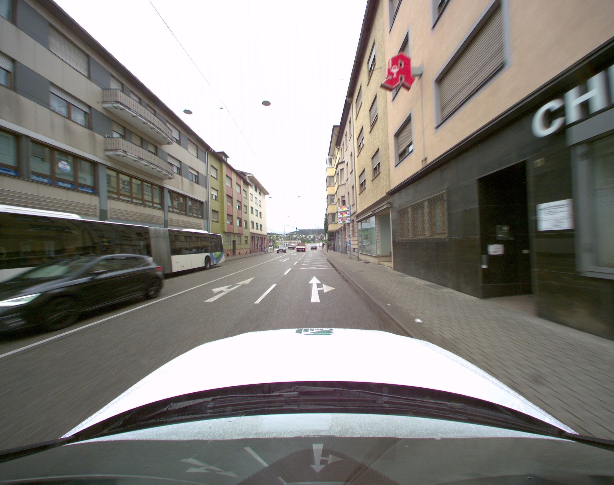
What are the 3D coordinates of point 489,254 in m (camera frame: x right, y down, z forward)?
(4.24, 0.31, 5.47)

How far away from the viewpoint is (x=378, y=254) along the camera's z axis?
14648 mm

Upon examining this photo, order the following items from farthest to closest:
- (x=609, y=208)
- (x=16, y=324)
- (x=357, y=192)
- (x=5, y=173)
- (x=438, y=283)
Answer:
(x=357, y=192), (x=5, y=173), (x=438, y=283), (x=16, y=324), (x=609, y=208)

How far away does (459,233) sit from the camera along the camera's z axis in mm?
6103

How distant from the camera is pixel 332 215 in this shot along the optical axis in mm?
39489

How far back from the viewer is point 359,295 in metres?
7.12

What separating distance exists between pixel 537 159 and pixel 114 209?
2004cm

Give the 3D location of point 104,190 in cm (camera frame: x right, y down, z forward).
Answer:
(-1291, -308, 1431)

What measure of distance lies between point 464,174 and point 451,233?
5.19ft

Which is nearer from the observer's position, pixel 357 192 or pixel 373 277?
pixel 373 277

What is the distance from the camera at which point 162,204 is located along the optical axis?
20.0 m

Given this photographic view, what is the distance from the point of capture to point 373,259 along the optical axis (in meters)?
15.4

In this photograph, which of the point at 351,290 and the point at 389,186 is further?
the point at 389,186

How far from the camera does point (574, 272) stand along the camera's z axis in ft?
10.9

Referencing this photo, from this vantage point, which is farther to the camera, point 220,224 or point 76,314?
point 220,224

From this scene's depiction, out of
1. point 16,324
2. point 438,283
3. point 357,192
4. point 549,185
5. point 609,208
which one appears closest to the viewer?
point 609,208

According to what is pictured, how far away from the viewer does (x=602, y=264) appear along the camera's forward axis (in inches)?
122

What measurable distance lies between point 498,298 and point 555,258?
204 centimetres

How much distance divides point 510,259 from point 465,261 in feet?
2.91

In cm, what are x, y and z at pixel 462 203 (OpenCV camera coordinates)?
(396, -97, 603)

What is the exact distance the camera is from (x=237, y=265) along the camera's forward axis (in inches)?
778

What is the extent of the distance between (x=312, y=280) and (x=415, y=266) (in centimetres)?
427

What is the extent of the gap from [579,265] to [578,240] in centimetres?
36
